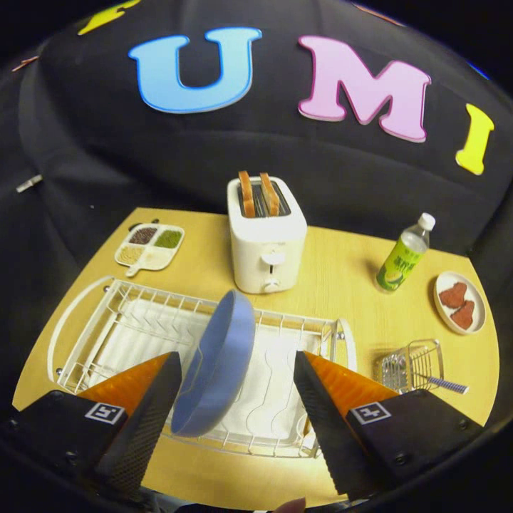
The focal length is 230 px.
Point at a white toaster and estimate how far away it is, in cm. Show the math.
Position in the image: (266, 236)
Endpoints: (231, 237), (306, 230)
Span in pixels = √((306 - 231)² + (237 - 230)²) = 75 px
Real span ≈ 11.3 cm
Depth = focal length · real span / span in pixels = 230 · 11.3 / 75 = 34.7 cm
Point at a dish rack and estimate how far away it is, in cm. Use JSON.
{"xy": [149, 321], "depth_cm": 37.8}
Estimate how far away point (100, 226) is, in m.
0.76
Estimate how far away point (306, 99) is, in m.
0.37
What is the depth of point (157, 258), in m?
0.48
